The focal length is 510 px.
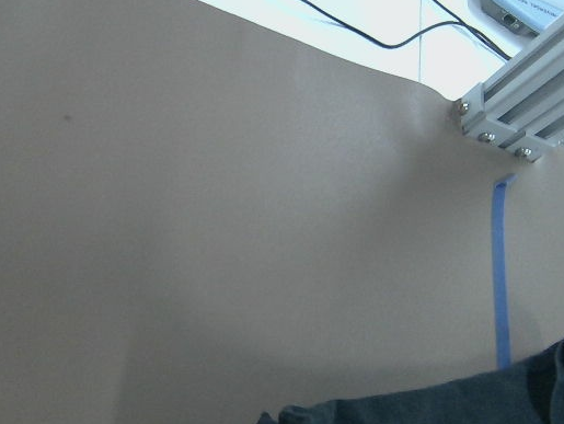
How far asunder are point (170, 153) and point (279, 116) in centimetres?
7.7

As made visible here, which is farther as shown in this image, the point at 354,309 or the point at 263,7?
the point at 263,7

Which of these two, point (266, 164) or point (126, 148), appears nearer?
point (126, 148)

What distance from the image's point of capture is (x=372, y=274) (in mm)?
296

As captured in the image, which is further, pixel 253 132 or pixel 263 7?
pixel 263 7

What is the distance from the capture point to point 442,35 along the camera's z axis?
23.18 inches

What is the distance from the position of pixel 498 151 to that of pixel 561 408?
17.3 cm

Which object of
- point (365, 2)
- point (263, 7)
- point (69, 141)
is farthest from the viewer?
point (365, 2)

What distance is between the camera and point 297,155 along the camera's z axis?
0.311m

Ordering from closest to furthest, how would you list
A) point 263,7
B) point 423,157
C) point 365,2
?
point 423,157
point 263,7
point 365,2

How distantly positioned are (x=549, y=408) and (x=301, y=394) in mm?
150

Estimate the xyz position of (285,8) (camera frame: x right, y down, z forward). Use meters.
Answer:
(0.003, -0.208, 0.516)

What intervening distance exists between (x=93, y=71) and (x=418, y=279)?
0.223m

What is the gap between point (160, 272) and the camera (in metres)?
0.250

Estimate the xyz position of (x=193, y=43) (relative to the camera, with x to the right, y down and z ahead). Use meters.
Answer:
(-0.056, -0.106, 0.315)

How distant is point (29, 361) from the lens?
214 mm

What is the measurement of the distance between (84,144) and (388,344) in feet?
0.634

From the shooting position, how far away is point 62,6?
290 millimetres

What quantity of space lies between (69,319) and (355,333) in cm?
14.4

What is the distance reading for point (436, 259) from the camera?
1.043 ft

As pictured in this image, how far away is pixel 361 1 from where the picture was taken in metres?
0.562

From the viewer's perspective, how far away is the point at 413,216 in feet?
1.065

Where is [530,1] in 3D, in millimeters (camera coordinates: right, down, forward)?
(305, -259, 633)
